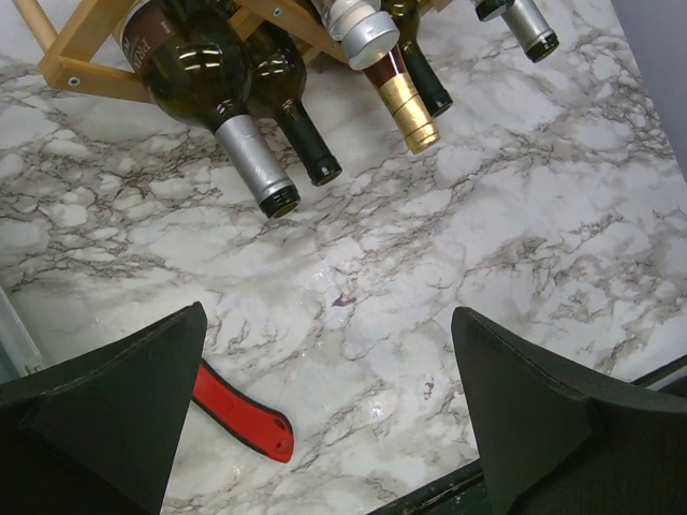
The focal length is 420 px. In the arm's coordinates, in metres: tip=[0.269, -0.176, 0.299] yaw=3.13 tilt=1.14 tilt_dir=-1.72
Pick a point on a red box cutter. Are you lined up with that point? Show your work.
Red box cutter: at (253, 423)
Going straight down, the gripper lands at: (256, 348)
Gap right in the picture ≈ -0.001 m
Gap up in the picture ≈ -0.067 m
Picture right, in the arm's axes = (cos(yaw), sin(yaw)) = (cos(3.13), sin(3.13)) = (-1.000, 0.012)
Picture up, in the arm's axes = (-sin(yaw), cos(yaw)) = (-0.012, -1.000)
Move = gap right × picture right + gap up × picture up = -0.001 × (-1.000, 0.012) + (-0.067) × (-0.012, -1.000) = (0.002, 0.067) m
Goal = tip + move = (0.269, -0.176) + (0.002, 0.067) = (0.271, -0.109) m
Distance to move = √(0.002² + 0.067²) = 0.067 m
Lined up (within 0.02 m)? 0.067 ≥ 0.02, so no
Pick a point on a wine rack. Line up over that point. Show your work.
Wine rack: at (68, 69)
Going straight down, the gripper lands at: (256, 348)
Gap right in the picture ≈ -0.136 m
Gap up in the picture ≈ 0.157 m
Picture right, in the arm's axes = (cos(yaw), sin(yaw)) = (cos(3.13), sin(3.13)) = (-1.000, 0.012)
Picture up, in the arm's axes = (-sin(yaw), cos(yaw)) = (-0.012, -1.000)
Move = gap right × picture right + gap up × picture up = -0.136 × (-1.000, 0.012) + 0.157 × (-0.012, -1.000) = (0.134, -0.159) m
Goal = tip + move = (0.269, -0.176) + (0.134, -0.159) = (0.403, -0.335) m
Distance to move = √(0.134² + (-0.159)²) = 0.208 m
Lined up before the move (within 0.02 m)? 0.208 ≥ 0.02, so no
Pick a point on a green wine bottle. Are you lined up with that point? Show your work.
Green wine bottle: at (191, 63)
Going straight down, the gripper lands at: (256, 348)
Gap right in the picture ≈ -0.066 m
Gap up in the picture ≈ 0.168 m
Picture right, in the arm's axes = (cos(yaw), sin(yaw)) = (cos(3.13), sin(3.13)) = (-1.000, 0.012)
Picture up, in the arm's axes = (-sin(yaw), cos(yaw)) = (-0.012, -1.000)
Move = gap right × picture right + gap up × picture up = -0.066 × (-1.000, 0.012) + 0.168 × (-0.012, -1.000) = (0.064, -0.169) m
Goal = tip + move = (0.269, -0.176) + (0.064, -0.169) = (0.333, -0.345) m
Distance to move = √(0.064² + (-0.169)²) = 0.181 m
Lined up (within 0.02 m)? 0.181 ≥ 0.02, so no
